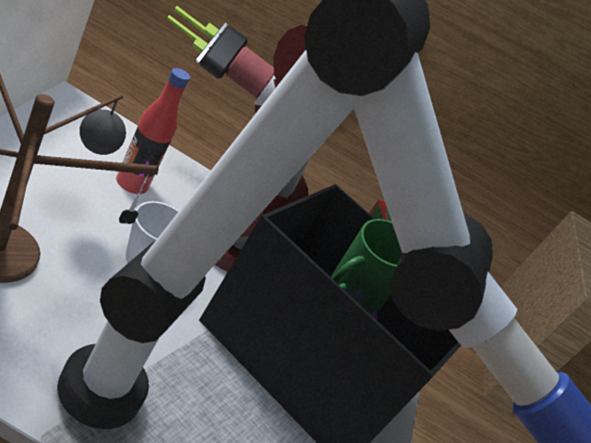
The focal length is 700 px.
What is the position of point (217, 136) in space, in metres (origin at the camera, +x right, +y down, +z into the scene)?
(-0.303, -0.332, 2.721)

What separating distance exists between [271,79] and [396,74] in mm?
707

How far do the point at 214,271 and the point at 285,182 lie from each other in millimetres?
534

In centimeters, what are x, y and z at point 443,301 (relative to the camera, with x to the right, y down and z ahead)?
(13.3, 7.2, 63.6)

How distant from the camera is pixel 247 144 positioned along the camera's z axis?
624 millimetres

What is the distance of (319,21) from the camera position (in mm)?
538

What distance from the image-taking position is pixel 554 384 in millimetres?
654

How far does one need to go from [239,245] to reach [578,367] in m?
2.015

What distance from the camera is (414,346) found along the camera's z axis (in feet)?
3.574

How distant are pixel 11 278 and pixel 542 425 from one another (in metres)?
0.676

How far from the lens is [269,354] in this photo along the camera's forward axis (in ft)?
3.260

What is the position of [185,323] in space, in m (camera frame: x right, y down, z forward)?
(-0.164, 0.151, 1.036)

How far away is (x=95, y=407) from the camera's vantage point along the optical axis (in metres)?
0.818

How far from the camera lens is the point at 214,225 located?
670 mm

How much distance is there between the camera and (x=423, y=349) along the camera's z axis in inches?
42.59

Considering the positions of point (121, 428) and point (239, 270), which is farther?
point (239, 270)

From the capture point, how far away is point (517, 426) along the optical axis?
2.268m

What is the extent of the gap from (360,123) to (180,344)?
52.6 cm

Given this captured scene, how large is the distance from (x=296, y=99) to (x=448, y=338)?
58.7 cm

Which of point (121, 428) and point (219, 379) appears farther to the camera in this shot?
point (219, 379)
